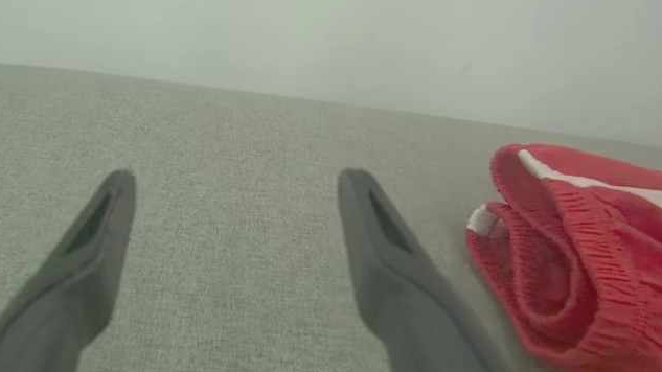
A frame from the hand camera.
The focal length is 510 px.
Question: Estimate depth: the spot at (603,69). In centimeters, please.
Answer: About 66.5cm.

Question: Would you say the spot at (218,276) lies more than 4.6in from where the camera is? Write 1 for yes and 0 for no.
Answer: 1

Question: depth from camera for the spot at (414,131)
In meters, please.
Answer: About 0.425m.

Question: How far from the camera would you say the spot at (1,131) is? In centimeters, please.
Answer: About 30.5cm.

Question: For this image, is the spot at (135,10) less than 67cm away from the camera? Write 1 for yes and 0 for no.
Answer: 1

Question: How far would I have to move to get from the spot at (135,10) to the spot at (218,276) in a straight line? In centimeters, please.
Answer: About 41.8cm.

